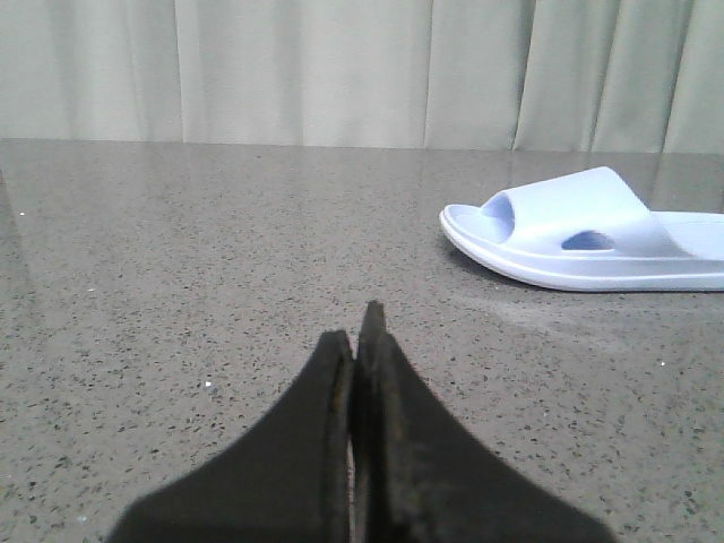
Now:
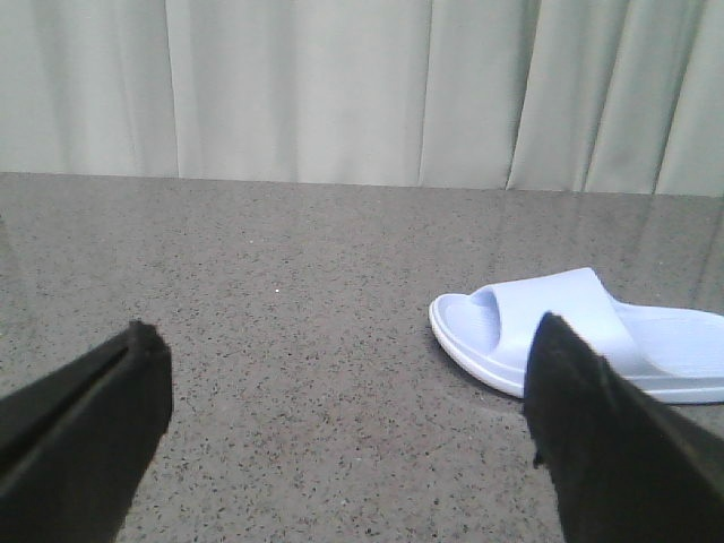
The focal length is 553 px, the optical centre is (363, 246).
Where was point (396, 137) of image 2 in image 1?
[401, 97]
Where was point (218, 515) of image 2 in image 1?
[223, 368]
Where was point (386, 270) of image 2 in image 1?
[393, 203]
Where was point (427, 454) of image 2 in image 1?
[441, 326]
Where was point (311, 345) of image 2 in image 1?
[318, 252]
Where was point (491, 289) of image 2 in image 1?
[504, 194]
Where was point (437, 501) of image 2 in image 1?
[454, 359]
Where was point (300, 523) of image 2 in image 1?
hidden
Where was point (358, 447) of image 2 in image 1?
hidden
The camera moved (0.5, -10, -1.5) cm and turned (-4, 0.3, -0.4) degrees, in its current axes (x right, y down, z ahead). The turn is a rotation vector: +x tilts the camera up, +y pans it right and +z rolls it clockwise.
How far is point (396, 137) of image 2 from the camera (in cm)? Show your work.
Same point in image 1: (401, 97)
Lens distortion: small
With the camera's turn undone = (401, 97) rotated by (4, -0.3, 0.4) degrees = (400, 55)
Shift in y = 55 - 137 = -82 px
Pixels from centre = 55 - 246 = -191 px
Depth = (focal length * move down - pixels from centre * move ahead) / shift = (553 * (-10) - (-191) * (-1.5)) / (-82) = (-5530 - 286.5) / (-82) = -5816.5 / (-82) = 70.9 cm
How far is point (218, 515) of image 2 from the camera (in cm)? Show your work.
Same point in image 1: (223, 368)
Lens distortion: small
With the camera's turn undone = (223, 368) rotated by (4, -0.3, 0.4) degrees = (221, 327)
Shift in y = 327 - 515 = -188 px
Pixels from centre = 327 - 246 = 81 px
Depth = (focal length * move down - pixels from centre * move ahead) / shift = (553 * (-10) - 81 * (-1.5)) / (-188) = (-5530 - (-121.5)) / (-188) = -5408.5 / (-188) = 28.8 cm
